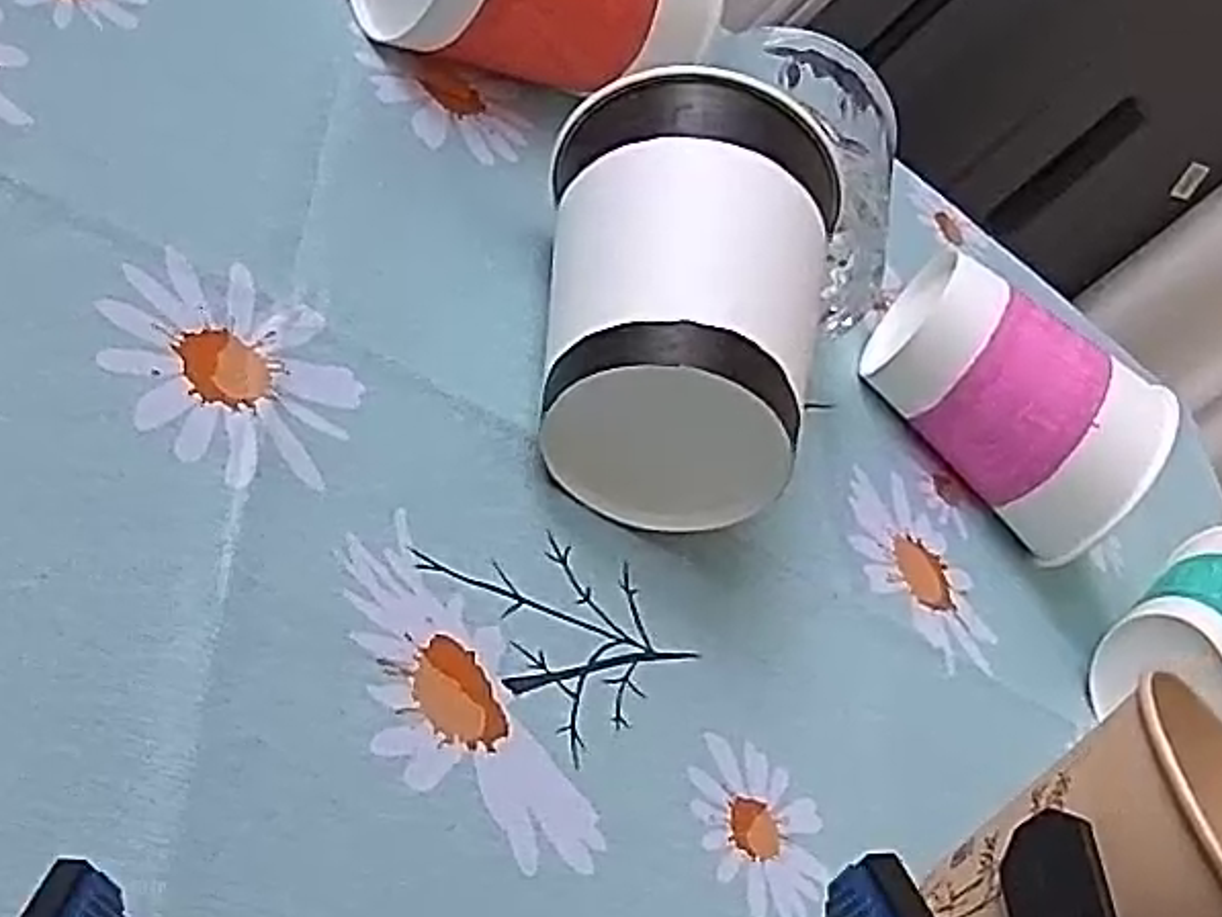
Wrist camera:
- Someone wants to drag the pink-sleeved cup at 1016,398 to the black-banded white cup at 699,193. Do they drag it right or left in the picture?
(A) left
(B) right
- A
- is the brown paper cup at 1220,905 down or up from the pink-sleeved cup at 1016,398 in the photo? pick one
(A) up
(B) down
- B
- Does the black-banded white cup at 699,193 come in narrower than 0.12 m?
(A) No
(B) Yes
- B
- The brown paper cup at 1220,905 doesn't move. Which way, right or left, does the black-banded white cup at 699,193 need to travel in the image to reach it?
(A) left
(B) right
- B
